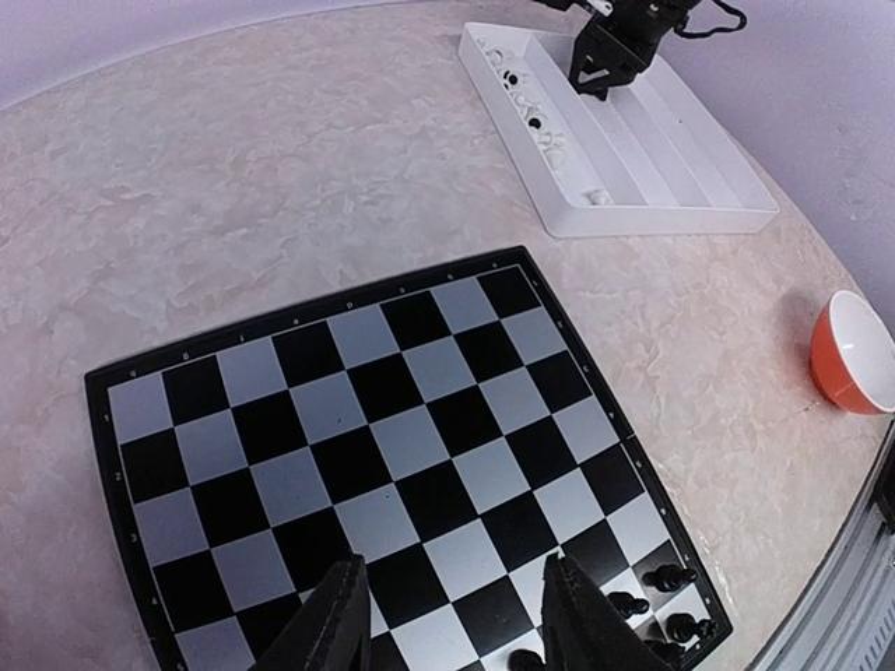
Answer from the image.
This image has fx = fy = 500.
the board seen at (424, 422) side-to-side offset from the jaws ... left 0.013 m
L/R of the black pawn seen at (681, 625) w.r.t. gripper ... right
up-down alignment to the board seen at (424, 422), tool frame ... down 0.062 m
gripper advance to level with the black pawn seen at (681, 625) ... 0.062 m
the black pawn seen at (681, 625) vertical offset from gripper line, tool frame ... down 0.148 m
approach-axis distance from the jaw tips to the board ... 0.142 m
